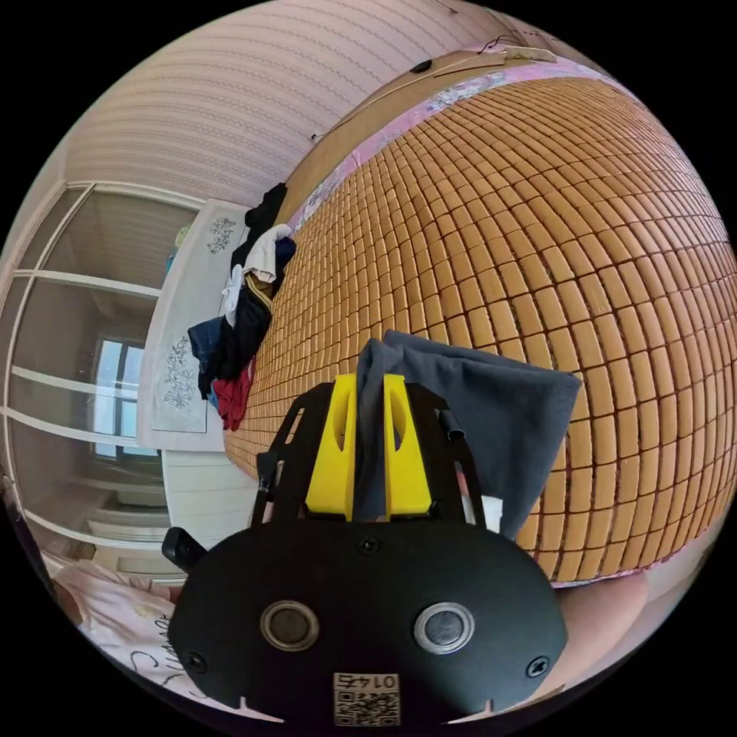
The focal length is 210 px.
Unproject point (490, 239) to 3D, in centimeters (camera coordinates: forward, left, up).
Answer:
(17.6, -12.8, 13.9)

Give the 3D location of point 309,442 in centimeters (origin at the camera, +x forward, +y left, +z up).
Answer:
(7.6, 2.2, -2.5)

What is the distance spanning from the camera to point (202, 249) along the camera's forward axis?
3.240ft

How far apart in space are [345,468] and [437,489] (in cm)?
3.1

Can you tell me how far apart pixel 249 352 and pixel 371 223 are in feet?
1.723

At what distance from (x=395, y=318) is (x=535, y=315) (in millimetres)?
155

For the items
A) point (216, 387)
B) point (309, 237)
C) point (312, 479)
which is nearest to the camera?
point (312, 479)

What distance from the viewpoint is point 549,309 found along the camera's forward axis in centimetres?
13.6

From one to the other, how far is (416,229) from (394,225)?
0.048m

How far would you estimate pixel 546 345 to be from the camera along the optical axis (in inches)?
5.39

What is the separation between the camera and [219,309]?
1034 millimetres

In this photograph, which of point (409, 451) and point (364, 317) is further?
point (364, 317)

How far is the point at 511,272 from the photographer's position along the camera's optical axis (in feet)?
0.528

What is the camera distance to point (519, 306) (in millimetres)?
155

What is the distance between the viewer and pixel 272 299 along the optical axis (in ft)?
1.953

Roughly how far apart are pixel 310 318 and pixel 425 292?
0.256 meters

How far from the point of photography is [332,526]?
4.7cm

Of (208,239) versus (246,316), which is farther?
(208,239)

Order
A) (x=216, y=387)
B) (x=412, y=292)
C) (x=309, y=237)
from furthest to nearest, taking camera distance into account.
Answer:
(x=216, y=387) → (x=309, y=237) → (x=412, y=292)

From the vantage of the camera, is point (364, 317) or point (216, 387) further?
point (216, 387)

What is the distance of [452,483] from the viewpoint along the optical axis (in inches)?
2.44

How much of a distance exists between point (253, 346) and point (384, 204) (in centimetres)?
52.2

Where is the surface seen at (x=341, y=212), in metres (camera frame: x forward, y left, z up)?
(0.394, 0.059, 0.357)
